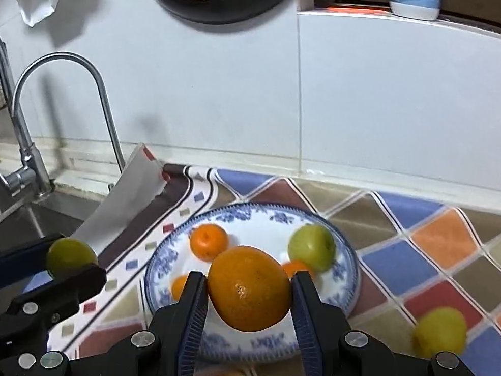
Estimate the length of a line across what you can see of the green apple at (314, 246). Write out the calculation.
Actual span ~ 4.7 cm
Edges: (292, 235), (334, 256)
Span in pixels = sqrt((334 - 292)**2 + (256 - 235)**2) = 47 px
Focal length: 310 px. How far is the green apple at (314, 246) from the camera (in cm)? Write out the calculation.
Distance from the camera = focal length * actual span / span in pixels = 310 * 4.7 / 47 = 31.0 cm
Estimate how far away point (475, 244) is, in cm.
30.8
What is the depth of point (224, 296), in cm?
11.3
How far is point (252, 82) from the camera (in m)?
0.371
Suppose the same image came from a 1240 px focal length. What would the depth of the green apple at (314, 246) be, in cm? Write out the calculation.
Distance from the camera = focal length * actual span / span in pixels = 1240 * 4.7 / 47 = 124.0 cm
